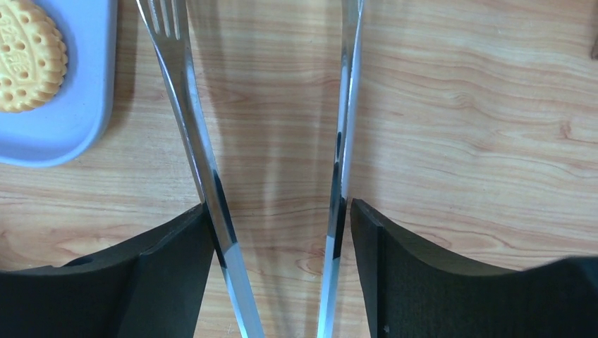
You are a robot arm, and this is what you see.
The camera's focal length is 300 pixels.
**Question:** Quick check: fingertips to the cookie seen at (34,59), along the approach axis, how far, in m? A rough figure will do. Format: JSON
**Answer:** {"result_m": 0.03}

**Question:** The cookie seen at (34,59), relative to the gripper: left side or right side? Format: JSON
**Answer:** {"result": "left"}

